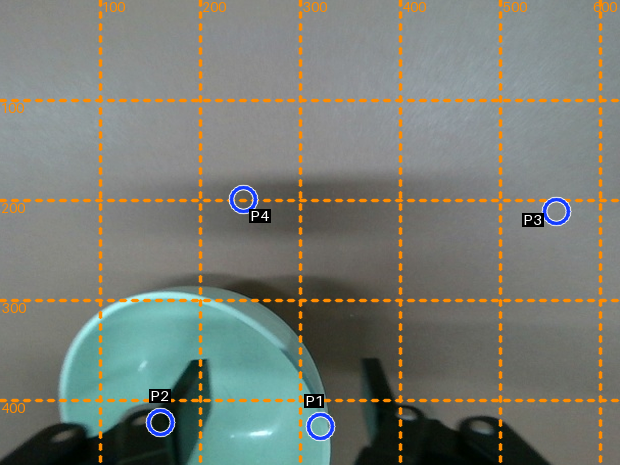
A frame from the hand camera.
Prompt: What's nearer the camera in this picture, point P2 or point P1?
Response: Point P2

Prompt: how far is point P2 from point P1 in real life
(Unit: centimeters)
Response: 10.1 cm

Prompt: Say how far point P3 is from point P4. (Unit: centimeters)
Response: 15.7 cm

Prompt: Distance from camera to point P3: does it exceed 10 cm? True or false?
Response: True

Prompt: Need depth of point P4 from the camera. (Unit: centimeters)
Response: 21.5 cm

